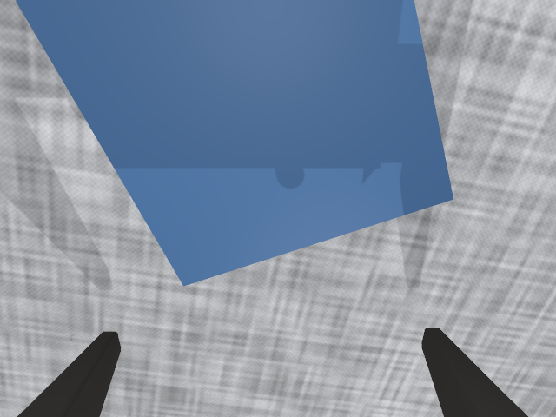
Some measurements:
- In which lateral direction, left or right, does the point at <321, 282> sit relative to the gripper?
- right
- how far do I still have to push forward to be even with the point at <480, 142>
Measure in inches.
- 0.4 in
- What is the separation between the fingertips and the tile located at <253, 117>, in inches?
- 2.0 in
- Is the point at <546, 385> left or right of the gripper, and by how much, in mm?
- 78 mm to the right
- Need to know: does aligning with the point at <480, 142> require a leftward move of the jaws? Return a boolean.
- false
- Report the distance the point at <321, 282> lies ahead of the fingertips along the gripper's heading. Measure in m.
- 0.009 m
